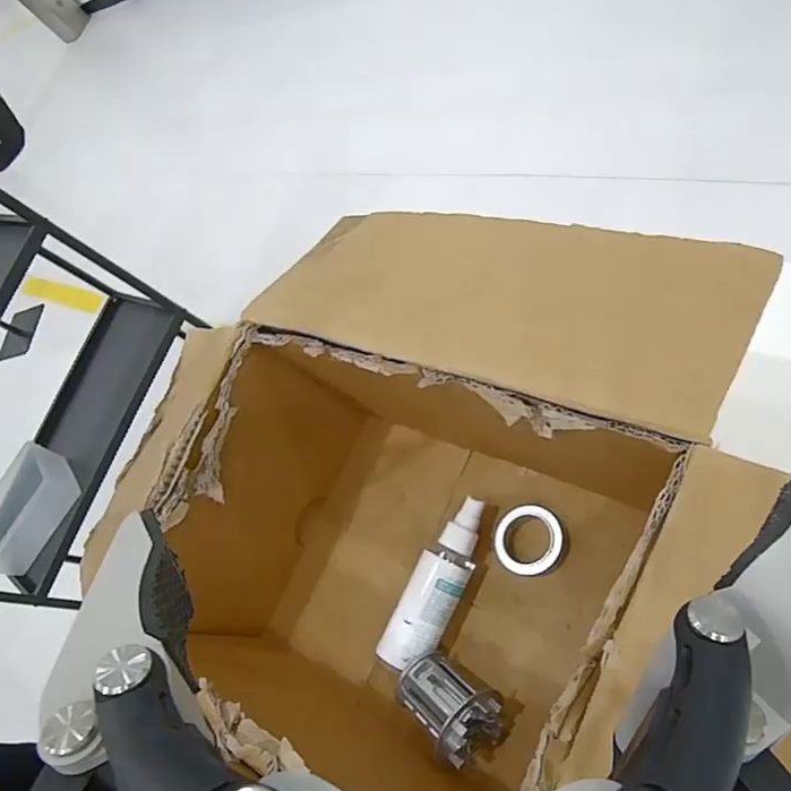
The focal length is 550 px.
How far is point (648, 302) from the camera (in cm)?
25.5
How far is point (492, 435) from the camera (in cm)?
36.8
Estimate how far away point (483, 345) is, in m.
0.275
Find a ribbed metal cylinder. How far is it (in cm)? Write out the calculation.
Position in the image: (453, 708)
Edges: (423, 657), (483, 748)
Size in pixels = sqrt((483 - 423)^2 + (748 - 657)^2) = 109 px
Real size ≈ 6.9 cm
Distance from the camera = focal length * real size / size in pixels = 550 * 6.9 / 109 = 34.8 cm
